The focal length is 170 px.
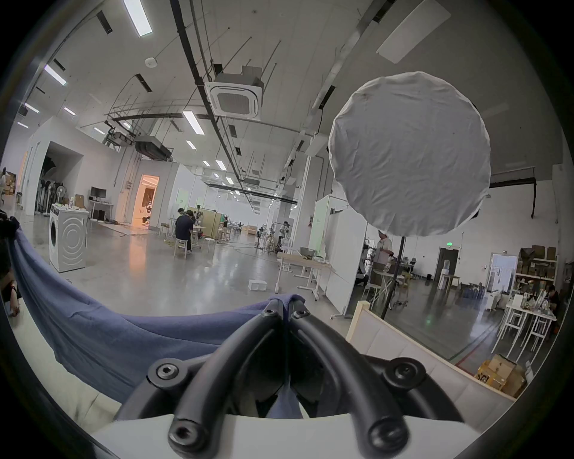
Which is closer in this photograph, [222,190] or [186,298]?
[186,298]

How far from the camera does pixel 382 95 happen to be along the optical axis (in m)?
0.483

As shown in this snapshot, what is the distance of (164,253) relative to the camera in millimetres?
3503

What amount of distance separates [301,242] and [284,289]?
2.577 metres

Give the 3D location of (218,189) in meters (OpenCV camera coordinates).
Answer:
(-2.876, -1.681, 6.657)

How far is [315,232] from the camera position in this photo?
4.088 meters

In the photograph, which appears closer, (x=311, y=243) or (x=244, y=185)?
(x=311, y=243)

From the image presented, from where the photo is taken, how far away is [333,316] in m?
2.278

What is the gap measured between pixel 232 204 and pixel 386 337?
22.747ft

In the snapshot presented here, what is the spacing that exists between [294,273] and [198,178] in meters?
5.641

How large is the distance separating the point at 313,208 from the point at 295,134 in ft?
9.458

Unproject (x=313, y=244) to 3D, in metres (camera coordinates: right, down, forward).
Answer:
(0.615, 0.345, 4.005)

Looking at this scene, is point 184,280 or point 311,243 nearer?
point 184,280

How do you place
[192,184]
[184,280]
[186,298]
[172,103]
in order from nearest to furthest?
[186,298], [184,280], [172,103], [192,184]

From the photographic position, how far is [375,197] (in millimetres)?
779

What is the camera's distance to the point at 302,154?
21.125 ft

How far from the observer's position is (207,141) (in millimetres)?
5818

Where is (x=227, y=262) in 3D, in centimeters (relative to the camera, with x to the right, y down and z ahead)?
(-161.6, 87.7, 436.6)

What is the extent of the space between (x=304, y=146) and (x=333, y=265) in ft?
16.031

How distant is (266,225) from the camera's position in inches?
271.88

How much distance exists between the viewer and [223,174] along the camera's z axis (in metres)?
6.878

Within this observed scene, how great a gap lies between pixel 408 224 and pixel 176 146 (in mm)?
8060

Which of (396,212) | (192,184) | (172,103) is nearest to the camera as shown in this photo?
(396,212)
